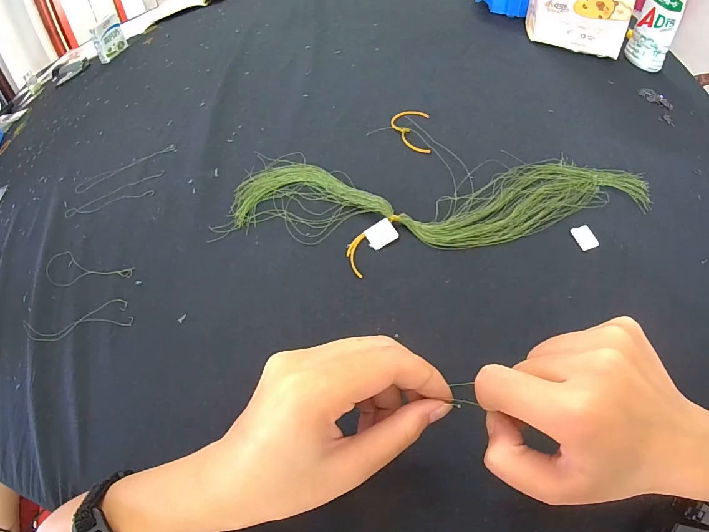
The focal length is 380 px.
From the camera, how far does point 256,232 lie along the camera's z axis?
0.293 m

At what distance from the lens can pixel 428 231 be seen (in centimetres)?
27.3

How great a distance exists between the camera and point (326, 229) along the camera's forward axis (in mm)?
285

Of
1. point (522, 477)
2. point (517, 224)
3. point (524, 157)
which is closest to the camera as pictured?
point (522, 477)

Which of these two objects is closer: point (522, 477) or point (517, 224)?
point (522, 477)

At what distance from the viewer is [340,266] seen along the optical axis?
26.8 centimetres

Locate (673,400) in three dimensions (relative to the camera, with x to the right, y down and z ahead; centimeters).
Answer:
(13.1, 5.3, 11.1)

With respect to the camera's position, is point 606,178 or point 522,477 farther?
point 606,178

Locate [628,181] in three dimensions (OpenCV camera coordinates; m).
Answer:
(0.248, -0.088, 0.284)

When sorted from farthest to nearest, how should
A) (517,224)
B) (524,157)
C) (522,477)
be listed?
(524,157) → (517,224) → (522,477)

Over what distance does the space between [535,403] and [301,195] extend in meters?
0.240

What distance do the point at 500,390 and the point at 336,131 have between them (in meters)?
0.288

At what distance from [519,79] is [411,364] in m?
0.378

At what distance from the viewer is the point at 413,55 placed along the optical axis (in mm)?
415

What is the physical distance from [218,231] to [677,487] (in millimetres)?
341

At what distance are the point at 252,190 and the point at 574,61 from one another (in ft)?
1.435

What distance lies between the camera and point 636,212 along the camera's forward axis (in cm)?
26.6

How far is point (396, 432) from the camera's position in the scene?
0.492 ft

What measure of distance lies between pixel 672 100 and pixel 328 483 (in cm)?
58.2

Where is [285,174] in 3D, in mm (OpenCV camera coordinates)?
(-61, -79, 321)

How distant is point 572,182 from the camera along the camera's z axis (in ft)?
0.942

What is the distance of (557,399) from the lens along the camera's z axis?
0.112 m
